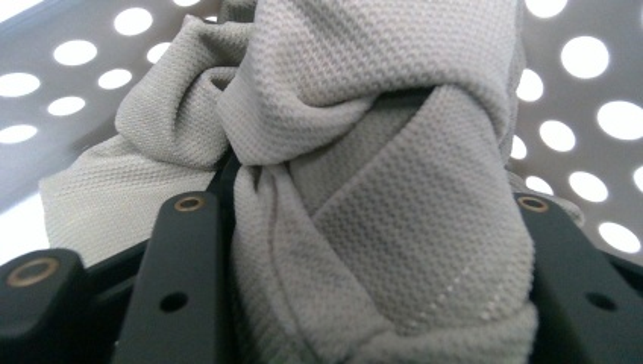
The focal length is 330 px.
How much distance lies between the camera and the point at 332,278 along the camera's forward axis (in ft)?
0.205

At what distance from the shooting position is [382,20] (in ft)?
0.200

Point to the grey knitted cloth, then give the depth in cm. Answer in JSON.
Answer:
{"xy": [364, 188], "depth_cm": 6.2}

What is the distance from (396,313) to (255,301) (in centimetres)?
2.7

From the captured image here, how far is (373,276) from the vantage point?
0.061 meters

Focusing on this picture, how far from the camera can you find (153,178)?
0.107 m

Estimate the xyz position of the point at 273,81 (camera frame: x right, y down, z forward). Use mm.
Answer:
(-10, -21, 68)

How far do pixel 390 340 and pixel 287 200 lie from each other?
0.114ft

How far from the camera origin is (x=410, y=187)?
6.0 cm

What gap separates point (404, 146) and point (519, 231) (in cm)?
3.0

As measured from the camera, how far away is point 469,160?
6.2cm

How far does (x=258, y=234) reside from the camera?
71mm

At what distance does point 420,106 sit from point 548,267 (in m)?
0.039

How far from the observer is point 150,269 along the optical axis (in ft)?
0.200

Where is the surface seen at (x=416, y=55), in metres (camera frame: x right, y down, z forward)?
(0.018, -0.023, 0.060)
